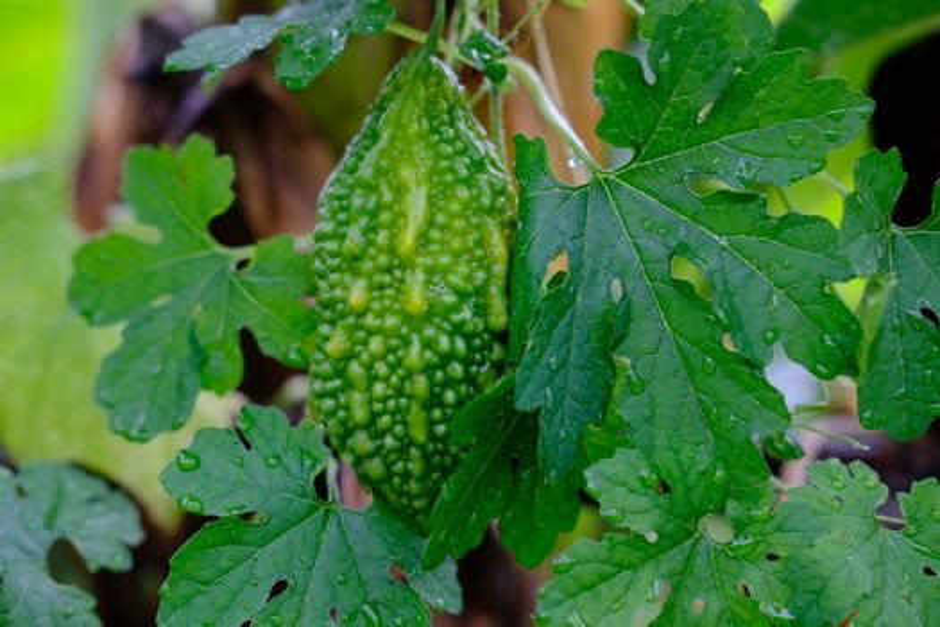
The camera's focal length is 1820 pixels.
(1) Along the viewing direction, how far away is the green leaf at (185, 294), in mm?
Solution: 528 mm
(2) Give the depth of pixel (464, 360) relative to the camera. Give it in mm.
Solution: 473 mm
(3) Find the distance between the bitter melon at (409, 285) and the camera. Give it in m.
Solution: 0.48 m
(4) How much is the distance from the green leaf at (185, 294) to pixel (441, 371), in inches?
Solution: 4 in
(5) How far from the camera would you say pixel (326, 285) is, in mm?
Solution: 492 mm
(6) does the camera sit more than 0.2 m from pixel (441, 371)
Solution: yes
